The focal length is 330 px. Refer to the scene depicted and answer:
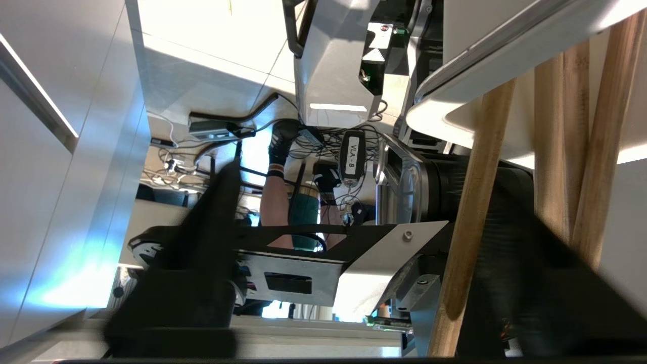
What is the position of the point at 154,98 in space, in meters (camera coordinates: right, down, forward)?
(-0.663, -0.352, 1.291)

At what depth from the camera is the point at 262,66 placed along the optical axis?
3.356ft

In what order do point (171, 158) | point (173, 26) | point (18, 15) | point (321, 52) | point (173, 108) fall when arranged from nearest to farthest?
point (18, 15) < point (321, 52) < point (173, 26) < point (173, 108) < point (171, 158)

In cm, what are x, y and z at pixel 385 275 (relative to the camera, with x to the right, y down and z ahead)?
(6.2, 8.6, 31.9)

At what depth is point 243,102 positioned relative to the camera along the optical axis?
125.1cm

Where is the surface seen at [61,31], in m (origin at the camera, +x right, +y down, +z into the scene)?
(-0.388, -0.234, 0.486)

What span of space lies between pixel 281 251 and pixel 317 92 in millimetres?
423

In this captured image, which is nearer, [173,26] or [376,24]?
[376,24]

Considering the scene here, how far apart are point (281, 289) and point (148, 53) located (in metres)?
0.965

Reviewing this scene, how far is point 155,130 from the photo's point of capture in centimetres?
158.9

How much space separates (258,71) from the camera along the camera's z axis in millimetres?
1053

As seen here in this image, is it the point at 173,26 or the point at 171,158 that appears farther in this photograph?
the point at 171,158

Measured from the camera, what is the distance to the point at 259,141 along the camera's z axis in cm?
153.2

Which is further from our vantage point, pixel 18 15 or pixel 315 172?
pixel 315 172

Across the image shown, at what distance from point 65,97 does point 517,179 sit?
683 millimetres

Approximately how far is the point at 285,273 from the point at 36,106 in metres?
0.421

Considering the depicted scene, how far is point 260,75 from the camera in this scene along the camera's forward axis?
1.070m

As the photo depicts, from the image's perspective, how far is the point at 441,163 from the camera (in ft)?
1.364

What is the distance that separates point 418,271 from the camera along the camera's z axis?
1.059ft

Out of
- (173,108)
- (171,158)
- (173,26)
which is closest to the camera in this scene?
(173,26)

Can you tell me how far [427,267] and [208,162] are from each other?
5.782 ft

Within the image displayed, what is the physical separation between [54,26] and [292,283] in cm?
49.1

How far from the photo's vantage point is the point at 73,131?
0.594 m
